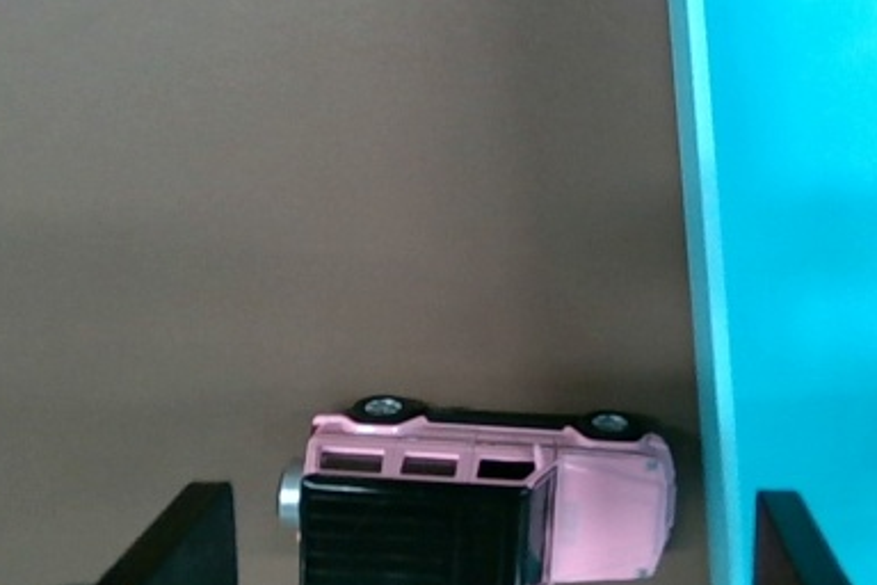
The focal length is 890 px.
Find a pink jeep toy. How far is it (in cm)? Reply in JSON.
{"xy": [414, 501], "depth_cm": 27.5}
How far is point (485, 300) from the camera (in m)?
0.314
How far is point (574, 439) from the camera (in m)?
0.303
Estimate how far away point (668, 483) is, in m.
0.300
